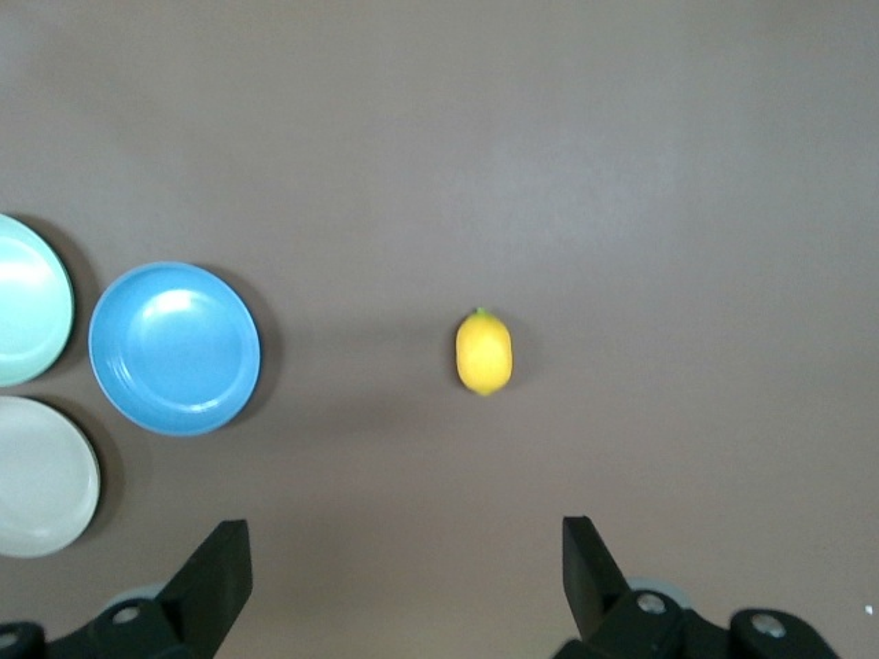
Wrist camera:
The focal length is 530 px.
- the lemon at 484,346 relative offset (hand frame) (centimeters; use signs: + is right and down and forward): (+5.6, -0.1, +37.5)
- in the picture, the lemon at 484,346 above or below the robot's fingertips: above
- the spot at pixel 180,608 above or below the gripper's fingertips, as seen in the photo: below
